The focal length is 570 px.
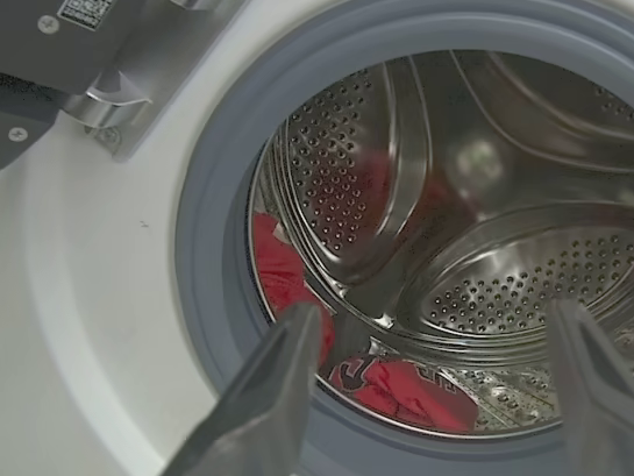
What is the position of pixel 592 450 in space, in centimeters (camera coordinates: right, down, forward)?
(4.0, 3.1, 7.5)

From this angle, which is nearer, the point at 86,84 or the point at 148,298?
the point at 86,84

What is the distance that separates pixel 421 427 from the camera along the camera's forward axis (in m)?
0.45

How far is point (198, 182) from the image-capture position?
336mm

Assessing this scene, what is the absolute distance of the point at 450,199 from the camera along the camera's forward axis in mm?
689

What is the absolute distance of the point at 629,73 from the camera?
249 millimetres

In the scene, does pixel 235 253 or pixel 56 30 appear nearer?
pixel 56 30

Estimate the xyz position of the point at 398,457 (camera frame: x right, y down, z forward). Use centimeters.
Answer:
(5.8, 16.2, 40.8)

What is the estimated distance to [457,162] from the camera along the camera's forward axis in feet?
2.20

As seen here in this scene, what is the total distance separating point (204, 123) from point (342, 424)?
0.770 feet

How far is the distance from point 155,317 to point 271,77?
0.558 feet

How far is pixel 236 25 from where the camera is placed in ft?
1.00

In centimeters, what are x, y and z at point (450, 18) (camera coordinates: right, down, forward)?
(6.2, -10.3, 26.8)

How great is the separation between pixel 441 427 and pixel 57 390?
0.28 meters

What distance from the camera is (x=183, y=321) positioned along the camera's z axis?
0.38m

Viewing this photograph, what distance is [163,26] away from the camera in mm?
309

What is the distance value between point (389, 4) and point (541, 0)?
0.07m

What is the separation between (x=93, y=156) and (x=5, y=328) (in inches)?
5.05

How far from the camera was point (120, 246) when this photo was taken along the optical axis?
37.1cm

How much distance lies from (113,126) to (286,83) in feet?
0.31

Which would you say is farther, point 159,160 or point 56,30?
point 159,160
